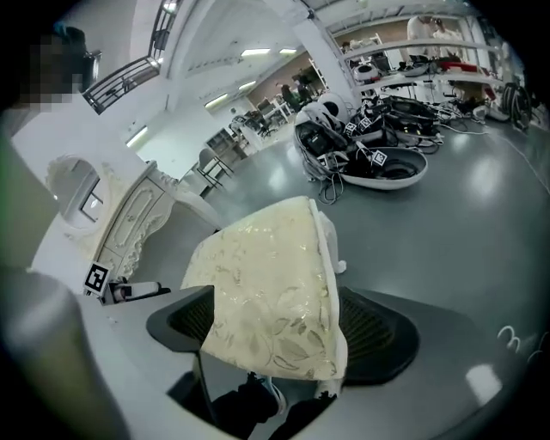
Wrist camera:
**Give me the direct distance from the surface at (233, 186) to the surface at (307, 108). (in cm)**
166.3 centimeters

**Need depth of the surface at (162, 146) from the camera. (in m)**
2.401 meters

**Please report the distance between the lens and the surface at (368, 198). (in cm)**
57.1 centimeters

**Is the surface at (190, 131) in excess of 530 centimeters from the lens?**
no

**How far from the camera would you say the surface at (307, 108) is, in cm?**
77.1 centimeters

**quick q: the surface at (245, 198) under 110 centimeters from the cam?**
no

